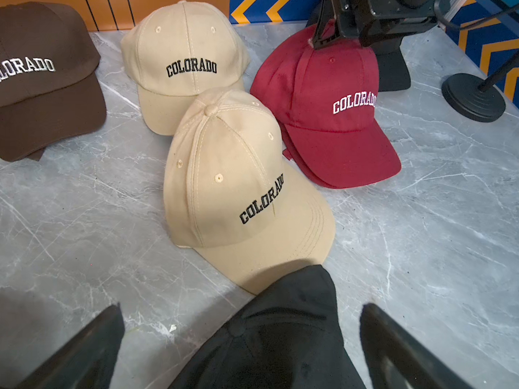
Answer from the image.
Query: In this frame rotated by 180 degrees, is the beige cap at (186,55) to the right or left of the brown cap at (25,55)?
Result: left
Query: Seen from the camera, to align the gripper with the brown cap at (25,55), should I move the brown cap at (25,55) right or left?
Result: right
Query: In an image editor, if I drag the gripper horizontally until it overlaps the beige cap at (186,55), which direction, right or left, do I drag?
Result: left
